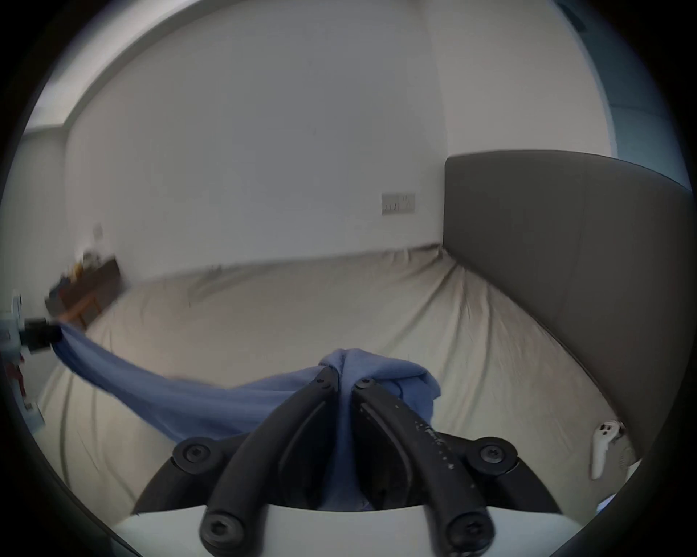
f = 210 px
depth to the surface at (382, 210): 38.1 inches
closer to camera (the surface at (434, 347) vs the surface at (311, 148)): the surface at (434, 347)
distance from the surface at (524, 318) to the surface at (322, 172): 38.5 inches
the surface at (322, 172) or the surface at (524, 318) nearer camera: the surface at (524, 318)
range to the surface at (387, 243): 41.1 inches
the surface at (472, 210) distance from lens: 28.1 inches
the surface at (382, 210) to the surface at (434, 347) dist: 28.6 inches
